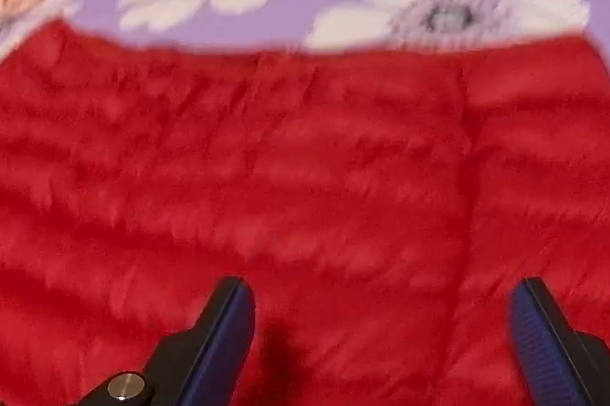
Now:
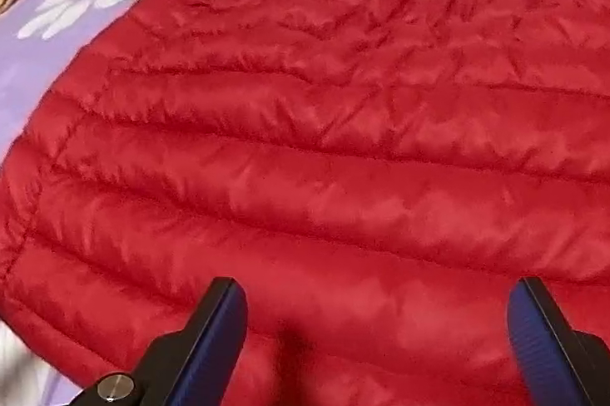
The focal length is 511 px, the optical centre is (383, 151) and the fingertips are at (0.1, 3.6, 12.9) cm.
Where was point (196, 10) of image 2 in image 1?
[39, 80]
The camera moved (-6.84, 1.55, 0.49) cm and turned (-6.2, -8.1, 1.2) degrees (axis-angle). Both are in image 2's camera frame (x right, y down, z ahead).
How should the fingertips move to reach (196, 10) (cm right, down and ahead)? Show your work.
Same point in image 1: (39, 80)
Lens distortion: too large to triangulate
Depth by eye ≈ 28.9 cm
Right of the camera ≈ -11.4 cm
Down from the camera ≈ -8.6 cm
Offset = (right, down, depth) − fingertips = (-11.4, -8.6, 28.9) − (0.1, 3.6, 12.9) = (-11.5, -12.2, 16.0) cm
Between the fingers? no
